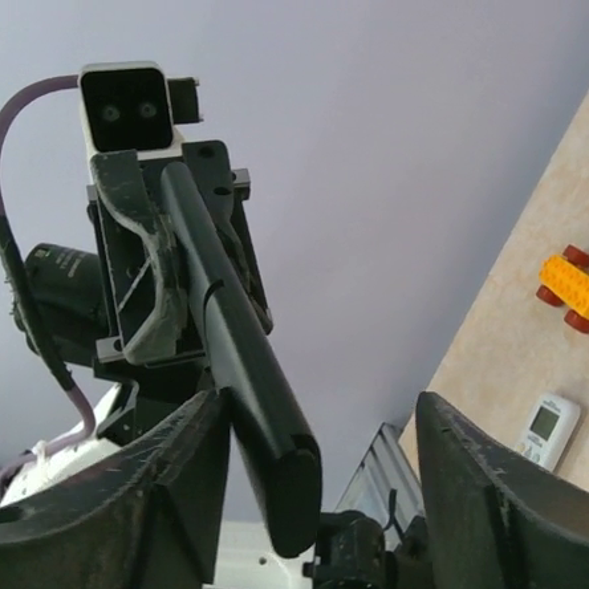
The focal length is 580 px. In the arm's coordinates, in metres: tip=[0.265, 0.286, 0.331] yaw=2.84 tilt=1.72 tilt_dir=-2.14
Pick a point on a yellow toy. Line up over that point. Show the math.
Yellow toy: at (581, 288)
Spot straight below the gripper: (321, 401)
Error right in the image ≈ -0.023 m (measured in the arm's xy plane; from this camera angle, the point appears right of the landing spot)
Error up in the image ≈ 0.348 m
Image right, in the arm's axes = (cos(yaw), sin(yaw)) = (cos(2.84), sin(2.84)) = (-0.955, 0.297)
Image up, in the arm's axes = (-sin(yaw), cos(yaw)) = (-0.297, -0.955)
Move = error right · image right + error up · image up = -0.023 · (-0.955, 0.297) + 0.348 · (-0.297, -0.955) = (-0.081, -0.339) m
Target = tip + move = (0.265, 0.286) + (-0.081, -0.339) = (0.184, -0.053) m
Distance to move = √((-0.081)² + (-0.339)²) = 0.349 m
Lined up before the move (within 0.02 m)? 0.349 ≥ 0.02, so no
